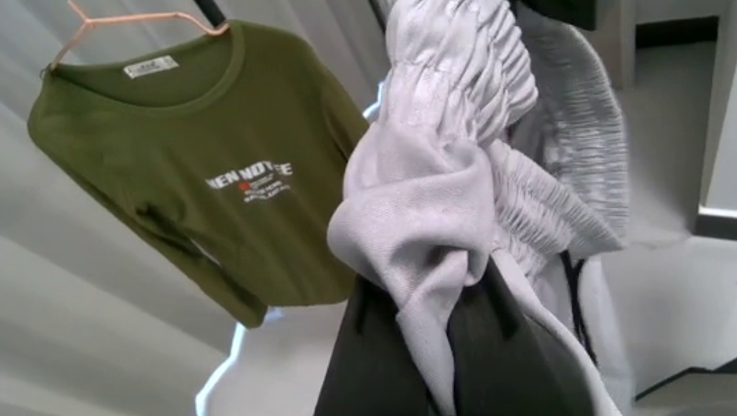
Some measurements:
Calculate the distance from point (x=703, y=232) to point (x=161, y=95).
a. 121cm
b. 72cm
a
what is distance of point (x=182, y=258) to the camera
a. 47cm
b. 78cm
b
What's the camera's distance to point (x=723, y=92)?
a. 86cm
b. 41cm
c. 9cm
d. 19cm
a
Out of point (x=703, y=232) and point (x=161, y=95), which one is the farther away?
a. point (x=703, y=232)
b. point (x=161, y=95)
a
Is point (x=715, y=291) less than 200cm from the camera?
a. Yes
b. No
a
